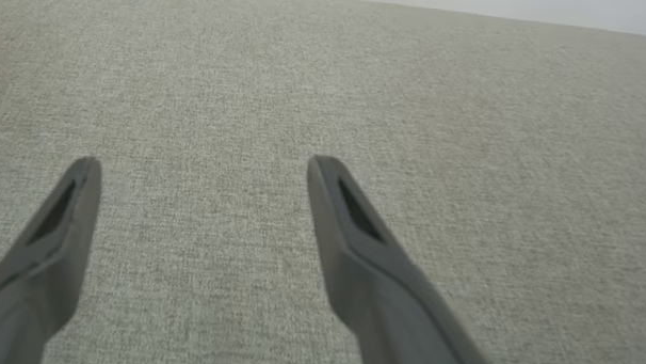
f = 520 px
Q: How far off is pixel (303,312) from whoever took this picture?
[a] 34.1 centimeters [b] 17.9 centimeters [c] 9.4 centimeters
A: [b]
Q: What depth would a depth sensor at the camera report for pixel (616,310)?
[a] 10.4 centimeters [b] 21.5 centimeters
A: [b]
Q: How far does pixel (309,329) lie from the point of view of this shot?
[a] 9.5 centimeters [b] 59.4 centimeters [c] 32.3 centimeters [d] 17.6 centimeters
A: [d]
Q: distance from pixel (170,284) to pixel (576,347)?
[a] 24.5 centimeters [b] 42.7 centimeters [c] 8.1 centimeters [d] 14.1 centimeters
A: [d]
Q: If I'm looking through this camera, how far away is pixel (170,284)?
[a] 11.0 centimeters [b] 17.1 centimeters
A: [b]
